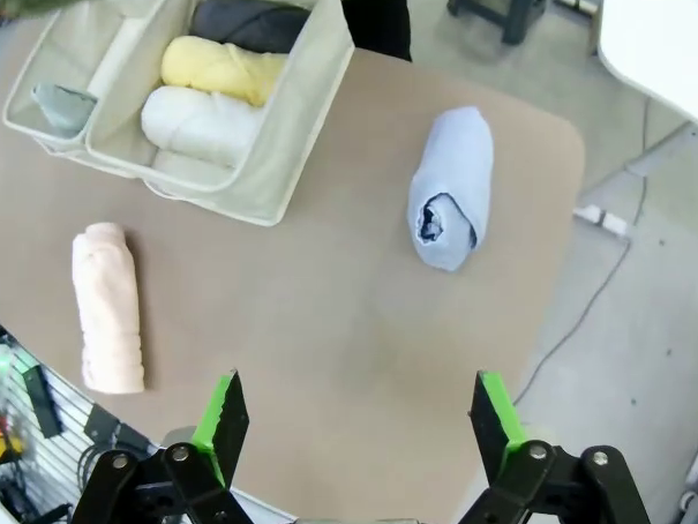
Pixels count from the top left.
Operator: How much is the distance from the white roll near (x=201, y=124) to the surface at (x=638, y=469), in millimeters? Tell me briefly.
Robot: I'd say 1767mm.
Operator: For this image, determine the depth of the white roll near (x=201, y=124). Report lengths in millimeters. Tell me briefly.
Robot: Around 436mm.
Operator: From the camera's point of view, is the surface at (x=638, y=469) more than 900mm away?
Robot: Yes
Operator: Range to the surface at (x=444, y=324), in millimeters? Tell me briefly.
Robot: 466mm.
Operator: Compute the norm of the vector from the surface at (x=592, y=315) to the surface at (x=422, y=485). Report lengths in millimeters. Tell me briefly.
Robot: It's about 1148mm.
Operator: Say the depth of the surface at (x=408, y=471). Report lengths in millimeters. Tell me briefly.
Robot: Roughly 451mm.
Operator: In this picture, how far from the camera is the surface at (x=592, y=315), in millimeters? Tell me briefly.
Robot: Depth: 1296mm.
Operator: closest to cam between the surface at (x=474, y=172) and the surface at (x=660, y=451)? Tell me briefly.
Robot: The surface at (x=474, y=172) is nearer.
